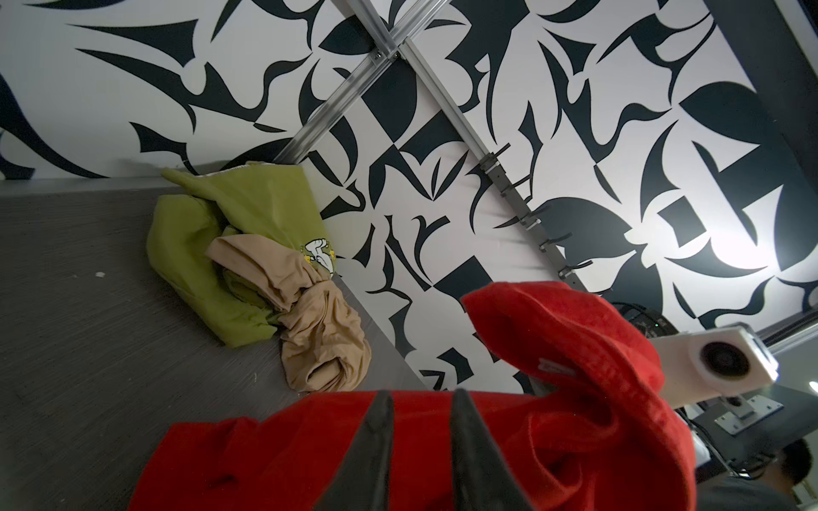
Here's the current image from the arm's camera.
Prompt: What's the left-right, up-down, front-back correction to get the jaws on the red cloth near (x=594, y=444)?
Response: 78 mm to the right / 41 mm down / 12 mm forward

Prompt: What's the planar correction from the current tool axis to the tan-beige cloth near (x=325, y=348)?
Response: 145 mm to the left / 254 mm down

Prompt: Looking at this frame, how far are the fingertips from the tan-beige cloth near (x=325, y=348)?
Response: 403 mm

